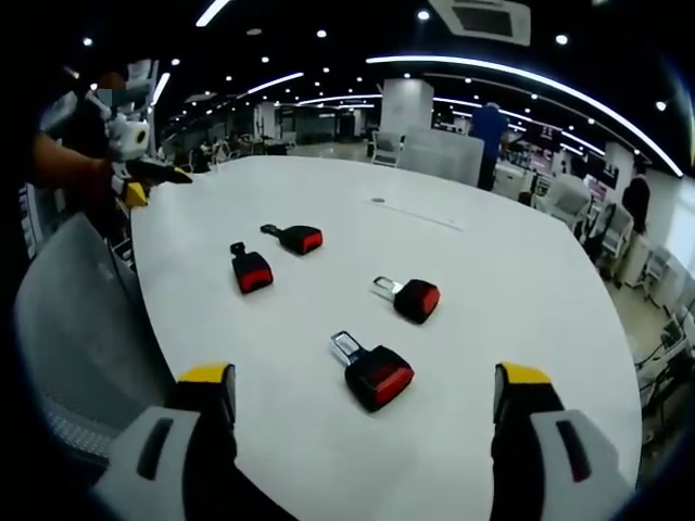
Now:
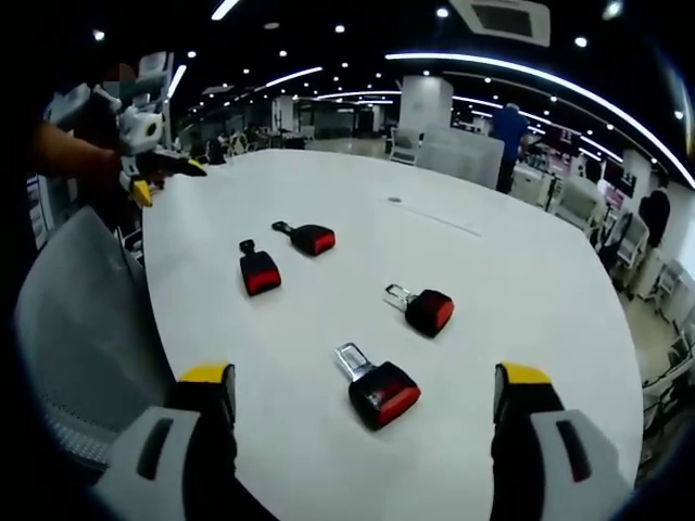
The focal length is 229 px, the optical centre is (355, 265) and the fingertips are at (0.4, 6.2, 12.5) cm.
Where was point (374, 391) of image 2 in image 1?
[369, 373]
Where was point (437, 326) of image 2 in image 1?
[424, 312]
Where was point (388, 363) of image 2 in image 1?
[380, 346]
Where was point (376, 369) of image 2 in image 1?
[369, 353]
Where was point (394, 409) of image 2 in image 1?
[390, 389]
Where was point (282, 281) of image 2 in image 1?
[274, 279]
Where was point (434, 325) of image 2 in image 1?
[422, 311]
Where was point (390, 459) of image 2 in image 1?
[388, 440]
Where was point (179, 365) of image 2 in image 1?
[178, 365]
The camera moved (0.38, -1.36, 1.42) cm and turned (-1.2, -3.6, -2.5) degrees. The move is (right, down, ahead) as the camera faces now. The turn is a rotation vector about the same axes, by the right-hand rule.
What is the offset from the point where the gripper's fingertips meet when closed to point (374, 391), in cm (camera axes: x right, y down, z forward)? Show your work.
Match in image 1: (369, 373)
Lens distortion: too large to triangulate
Depth by eye ≈ 16.3 cm
Right of the camera ≈ 1.5 cm
Down from the camera ≈ 10.1 cm
From the fingertips = (right, down, depth) - fingertips = (1.5, 10.1, 16.3) - (0.4, 6.2, 12.5) = (1.1, 3.9, 3.8) cm
Is that point where the fingertips would close? no
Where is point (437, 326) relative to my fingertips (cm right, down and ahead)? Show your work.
Match in image 1: (424, 312)
Lens distortion: too large to triangulate
Depth by eye ≈ 22.9 cm
Right of the camera ≈ 8.7 cm
Down from the camera ≈ 6.5 cm
From the fingertips = (right, down, depth) - fingertips = (8.7, 6.5, 22.9) - (0.4, 6.2, 12.5) = (8.3, 0.3, 10.4) cm
Is that point where the fingertips would close? no
